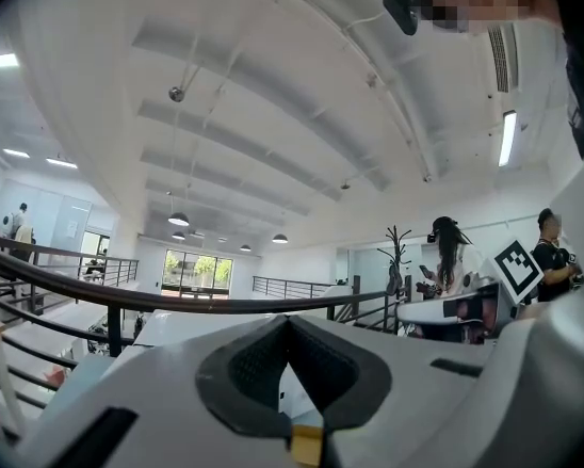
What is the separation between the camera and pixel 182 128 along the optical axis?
7.894 feet

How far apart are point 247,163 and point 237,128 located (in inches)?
39.45

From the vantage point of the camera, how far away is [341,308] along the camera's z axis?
3.647m

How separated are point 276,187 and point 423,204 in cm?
413.3

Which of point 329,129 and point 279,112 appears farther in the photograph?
point 329,129

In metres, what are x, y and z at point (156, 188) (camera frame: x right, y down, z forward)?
(-4.022, -1.394, 3.818)

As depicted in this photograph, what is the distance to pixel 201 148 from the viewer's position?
3.129m

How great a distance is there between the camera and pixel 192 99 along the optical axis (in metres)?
2.007

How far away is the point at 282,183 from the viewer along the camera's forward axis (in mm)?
4492

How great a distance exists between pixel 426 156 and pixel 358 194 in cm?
229.8

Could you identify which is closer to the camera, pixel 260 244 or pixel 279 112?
pixel 279 112

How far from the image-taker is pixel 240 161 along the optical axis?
3639 mm

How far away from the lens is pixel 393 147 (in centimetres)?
283.8

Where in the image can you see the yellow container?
(307, 445)

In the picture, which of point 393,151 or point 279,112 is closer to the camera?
point 279,112

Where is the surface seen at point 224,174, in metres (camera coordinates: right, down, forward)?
(-1.863, -1.669, 4.110)

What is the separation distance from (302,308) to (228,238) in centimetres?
595.9

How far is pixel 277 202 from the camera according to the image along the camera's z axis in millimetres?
5151
